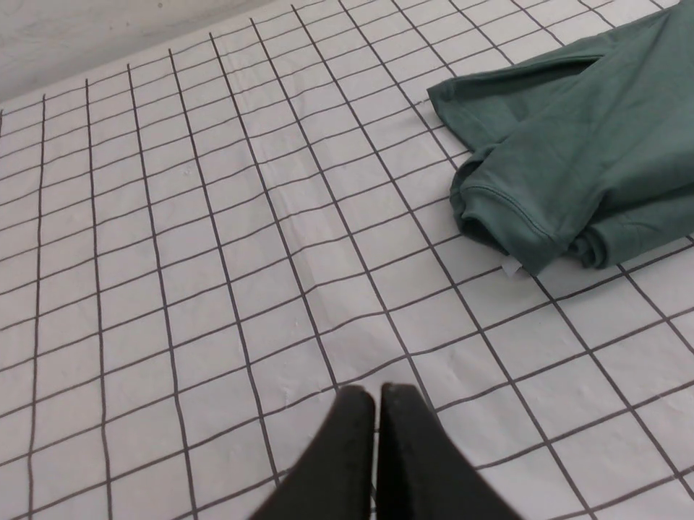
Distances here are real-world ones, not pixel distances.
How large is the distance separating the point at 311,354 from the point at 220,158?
0.23m

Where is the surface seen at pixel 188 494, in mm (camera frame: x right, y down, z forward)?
(-89, 132, 368)

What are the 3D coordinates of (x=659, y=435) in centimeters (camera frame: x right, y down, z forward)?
(15.8, 8.9, 32.7)

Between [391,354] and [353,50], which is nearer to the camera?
[391,354]

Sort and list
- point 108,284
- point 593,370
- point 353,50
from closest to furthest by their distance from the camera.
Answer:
point 593,370 < point 108,284 < point 353,50

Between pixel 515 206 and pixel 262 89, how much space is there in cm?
30.8

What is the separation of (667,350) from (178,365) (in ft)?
0.97

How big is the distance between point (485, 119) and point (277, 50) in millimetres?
252

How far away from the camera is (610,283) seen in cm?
39.3

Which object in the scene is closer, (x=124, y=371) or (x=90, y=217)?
(x=124, y=371)

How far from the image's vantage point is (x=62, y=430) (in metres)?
0.41

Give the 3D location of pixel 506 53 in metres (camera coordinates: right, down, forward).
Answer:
(0.139, -0.180, 0.570)

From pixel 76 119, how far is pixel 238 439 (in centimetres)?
42.4

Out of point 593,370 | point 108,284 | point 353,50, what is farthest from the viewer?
point 353,50

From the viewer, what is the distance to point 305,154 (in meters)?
0.54

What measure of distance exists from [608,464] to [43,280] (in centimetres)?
42.1

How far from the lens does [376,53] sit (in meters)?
0.62

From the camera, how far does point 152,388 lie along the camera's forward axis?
421 millimetres

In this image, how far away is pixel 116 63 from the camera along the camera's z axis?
723 millimetres

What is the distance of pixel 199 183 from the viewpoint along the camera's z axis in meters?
0.55

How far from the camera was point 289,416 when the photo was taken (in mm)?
385

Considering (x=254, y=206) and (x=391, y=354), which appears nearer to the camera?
(x=391, y=354)

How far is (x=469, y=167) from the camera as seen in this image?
466 millimetres
